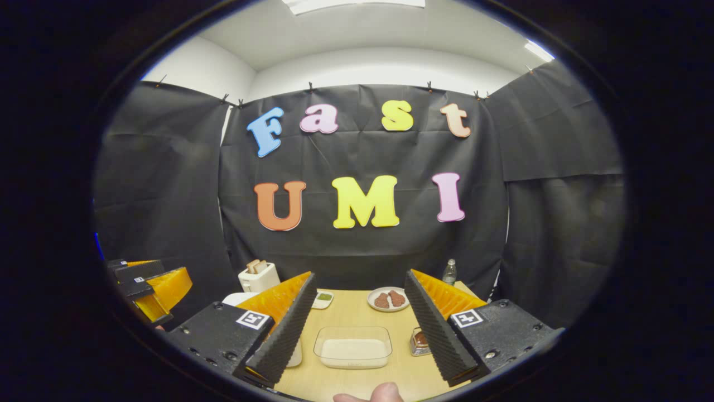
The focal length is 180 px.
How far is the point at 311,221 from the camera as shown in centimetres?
94.1

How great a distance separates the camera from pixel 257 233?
35.73 inches

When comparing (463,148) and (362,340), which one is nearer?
(362,340)

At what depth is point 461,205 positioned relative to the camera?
0.925 metres

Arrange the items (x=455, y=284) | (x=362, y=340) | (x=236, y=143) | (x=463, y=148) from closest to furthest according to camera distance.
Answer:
(x=362, y=340)
(x=455, y=284)
(x=236, y=143)
(x=463, y=148)

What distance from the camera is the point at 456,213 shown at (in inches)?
35.97

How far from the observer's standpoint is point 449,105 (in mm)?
974

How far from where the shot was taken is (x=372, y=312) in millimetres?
624

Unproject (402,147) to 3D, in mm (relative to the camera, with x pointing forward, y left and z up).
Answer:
(981, -265, 380)

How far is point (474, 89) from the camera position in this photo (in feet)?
3.294

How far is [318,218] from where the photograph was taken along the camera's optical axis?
3.098 feet

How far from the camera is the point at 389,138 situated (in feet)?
3.213

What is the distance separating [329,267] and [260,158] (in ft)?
2.693

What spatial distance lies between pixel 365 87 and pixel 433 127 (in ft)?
1.804

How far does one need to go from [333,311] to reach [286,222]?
57.9 cm

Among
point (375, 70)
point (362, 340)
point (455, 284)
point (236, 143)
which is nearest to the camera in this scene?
point (362, 340)

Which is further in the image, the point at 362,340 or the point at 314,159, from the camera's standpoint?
the point at 314,159

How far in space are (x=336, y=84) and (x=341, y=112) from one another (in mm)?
359

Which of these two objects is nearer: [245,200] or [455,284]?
[455,284]

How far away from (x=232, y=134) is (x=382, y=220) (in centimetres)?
110.4

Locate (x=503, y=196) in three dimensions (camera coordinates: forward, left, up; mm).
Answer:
(884, -965, 64)

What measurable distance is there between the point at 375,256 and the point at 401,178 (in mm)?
502

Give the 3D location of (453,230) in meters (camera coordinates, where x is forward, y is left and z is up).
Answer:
(0.917, -0.555, -0.166)
